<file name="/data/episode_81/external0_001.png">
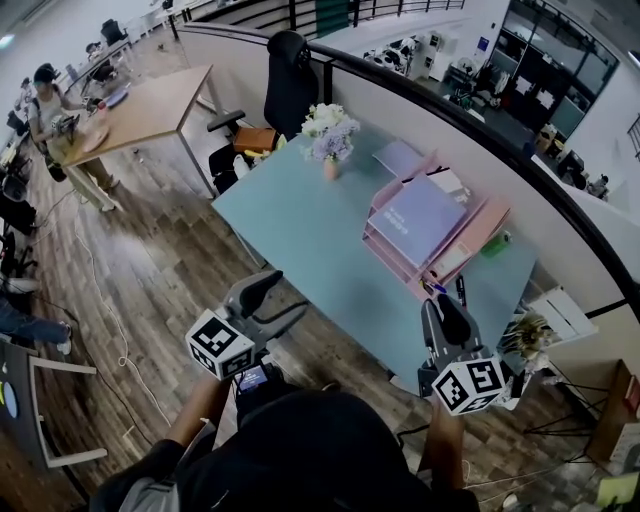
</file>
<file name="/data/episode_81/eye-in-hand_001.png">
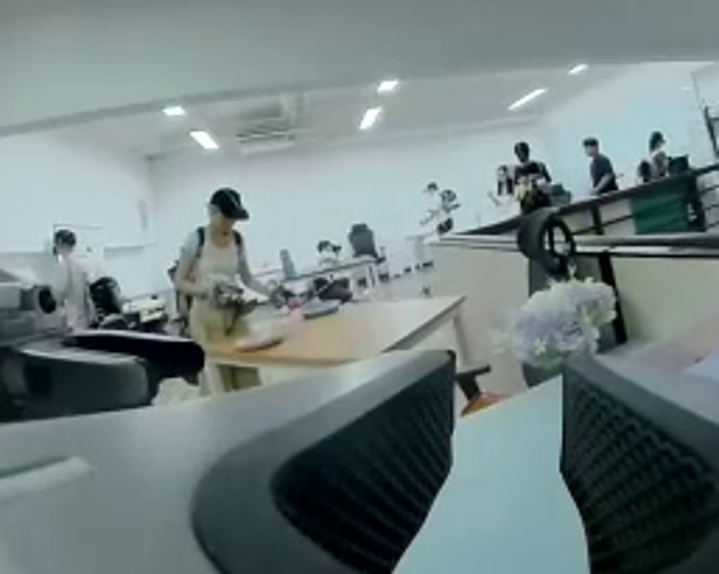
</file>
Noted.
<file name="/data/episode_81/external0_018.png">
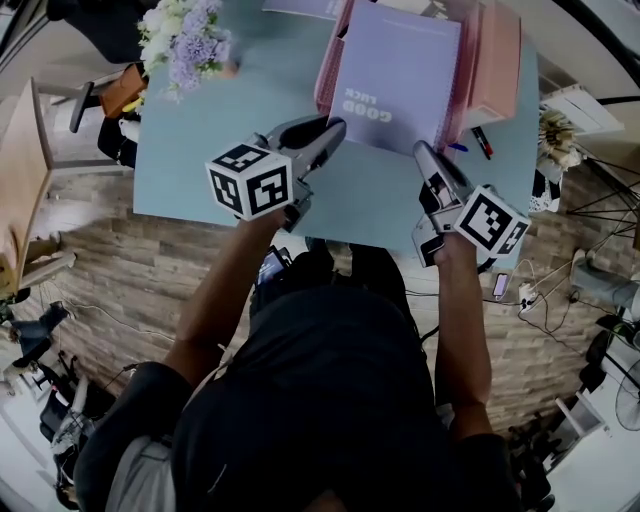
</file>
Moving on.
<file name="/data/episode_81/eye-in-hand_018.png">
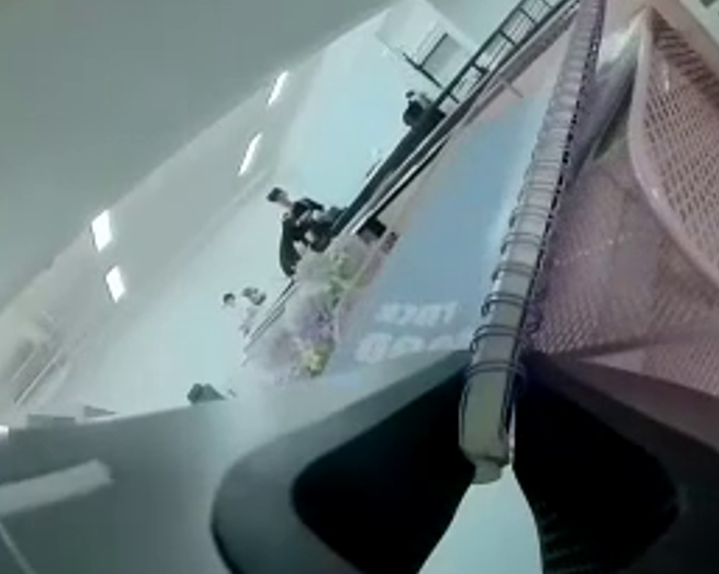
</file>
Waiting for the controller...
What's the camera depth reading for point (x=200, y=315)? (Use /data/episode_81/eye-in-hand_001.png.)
Close to 2.59 metres.
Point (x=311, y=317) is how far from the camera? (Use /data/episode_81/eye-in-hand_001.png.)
Roughly 2.58 metres.
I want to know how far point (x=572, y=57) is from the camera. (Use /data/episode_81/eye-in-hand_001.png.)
The depth is 2.54 metres.
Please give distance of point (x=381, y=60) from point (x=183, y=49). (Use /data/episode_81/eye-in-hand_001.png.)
approx 1.27 metres
